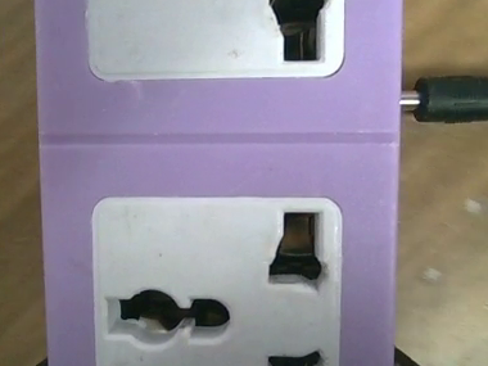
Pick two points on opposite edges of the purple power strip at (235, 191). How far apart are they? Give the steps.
Real span ≈ 4.7 cm
Opposite edges: (43, 191), (396, 191)
Span in pixels = 396 − 43 = 353 px
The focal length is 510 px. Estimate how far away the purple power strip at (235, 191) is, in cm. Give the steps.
Distance = focal length × real span / span in pixels = 510 × 4.7 / 353 = 6.8 cm
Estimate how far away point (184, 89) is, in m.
0.07
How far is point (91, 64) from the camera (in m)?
0.07
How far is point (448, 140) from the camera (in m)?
0.09
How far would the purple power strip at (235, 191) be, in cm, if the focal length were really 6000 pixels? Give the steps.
Distance = focal length × real span / span in pixels = 6000 × 4.7 / 353 = 79.9 cm
